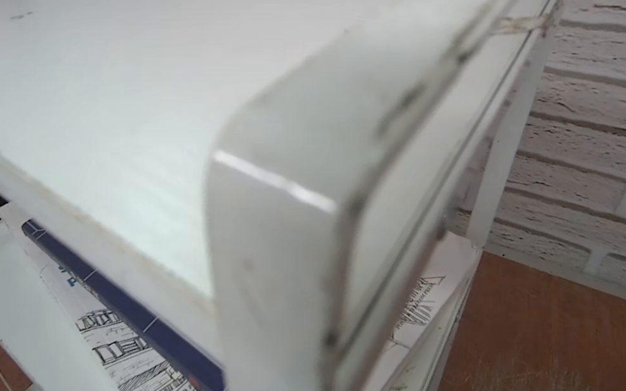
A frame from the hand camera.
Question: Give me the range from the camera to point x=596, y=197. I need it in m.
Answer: 0.480 m.

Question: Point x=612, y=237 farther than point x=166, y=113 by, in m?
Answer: 0.410 m.

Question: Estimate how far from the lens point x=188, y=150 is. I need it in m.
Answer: 0.078 m.

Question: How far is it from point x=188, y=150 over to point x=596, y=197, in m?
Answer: 0.517 m.

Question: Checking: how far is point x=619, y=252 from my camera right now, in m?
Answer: 0.502 m.

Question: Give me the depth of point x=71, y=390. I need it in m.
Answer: 0.239 m.

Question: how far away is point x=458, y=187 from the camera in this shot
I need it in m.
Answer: 0.082 m.

